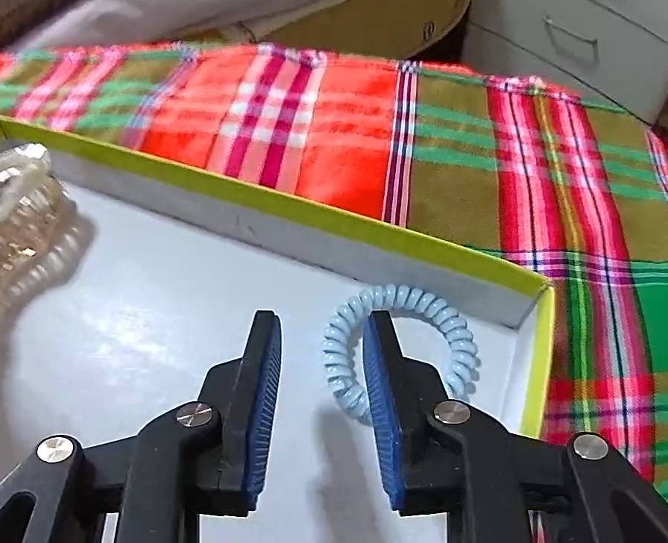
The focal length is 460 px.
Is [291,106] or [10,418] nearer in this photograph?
[10,418]

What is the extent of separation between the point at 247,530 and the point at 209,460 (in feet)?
0.25

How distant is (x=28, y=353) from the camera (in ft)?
0.51

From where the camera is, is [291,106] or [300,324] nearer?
[300,324]

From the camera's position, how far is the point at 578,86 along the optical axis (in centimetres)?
64.3

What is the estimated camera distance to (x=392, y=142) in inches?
8.33

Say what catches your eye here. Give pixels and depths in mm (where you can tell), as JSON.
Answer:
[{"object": "coil tie", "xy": [399, 345]}, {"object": "box", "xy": [165, 170], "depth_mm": 172}]

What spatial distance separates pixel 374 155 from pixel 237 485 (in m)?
0.17

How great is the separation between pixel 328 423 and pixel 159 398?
59mm

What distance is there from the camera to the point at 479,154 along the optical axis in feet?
0.69

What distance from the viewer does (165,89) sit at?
23.1 centimetres

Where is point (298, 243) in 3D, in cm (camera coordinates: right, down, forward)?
(-1.3, -1.1, 17.5)

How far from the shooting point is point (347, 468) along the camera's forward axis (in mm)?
141

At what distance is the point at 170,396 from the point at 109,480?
0.284ft

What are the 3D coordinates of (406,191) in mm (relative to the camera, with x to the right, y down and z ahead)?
(32, -35, 198)

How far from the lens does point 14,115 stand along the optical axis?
231 mm

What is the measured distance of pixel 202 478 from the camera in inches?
2.74

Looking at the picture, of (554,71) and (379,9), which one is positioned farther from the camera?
(554,71)
